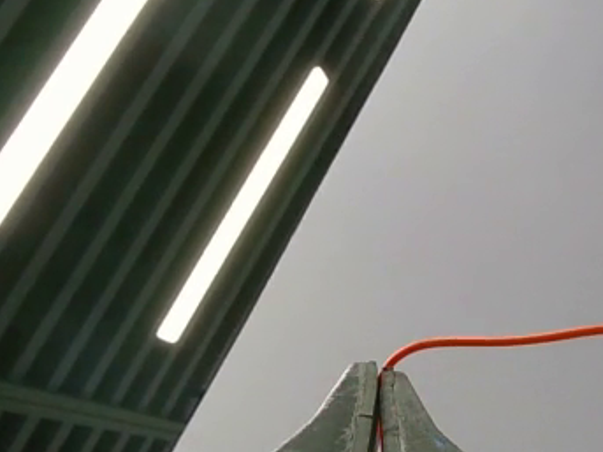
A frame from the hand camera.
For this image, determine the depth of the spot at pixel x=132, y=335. 2330 millimeters
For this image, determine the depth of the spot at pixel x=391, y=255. 768 millimeters
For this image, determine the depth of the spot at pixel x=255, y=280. 2817 millimeters
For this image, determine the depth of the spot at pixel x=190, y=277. 2480 millimeters
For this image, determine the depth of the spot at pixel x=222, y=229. 2550 millimeters
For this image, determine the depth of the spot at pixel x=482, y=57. 819 millimeters
